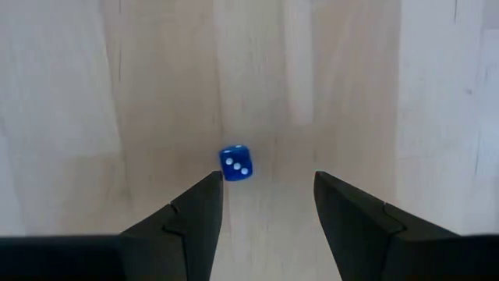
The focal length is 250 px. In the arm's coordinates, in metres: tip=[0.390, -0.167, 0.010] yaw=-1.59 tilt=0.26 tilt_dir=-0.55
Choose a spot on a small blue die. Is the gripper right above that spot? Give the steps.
Small blue die: pixel (235, 163)
Spot straight below the gripper: (263, 170)
Gap right in the image ≈ -0.015 m
Gap up in the image ≈ 0.005 m
Image right, in the arm's axes = (cos(yaw), sin(yaw)) = (cos(-1.59), sin(-1.59)) = (-0.019, -1.000)
Image up, in the arm's axes = (-sin(yaw), cos(yaw)) = (1.000, -0.019)
Move = gap right × image right + gap up × image up = -0.015 × (-0.019, -1.000) + 0.005 × (1.000, -0.019) = (0.005, 0.015) m
Target = tip + move = (0.390, -0.167) + (0.005, 0.015) = (0.395, -0.152) m
Length of the move = √(0.005² + 0.015²) = 0.016 m
Lined up (within 0.02 m)? 0.016 < 0.02, so yes
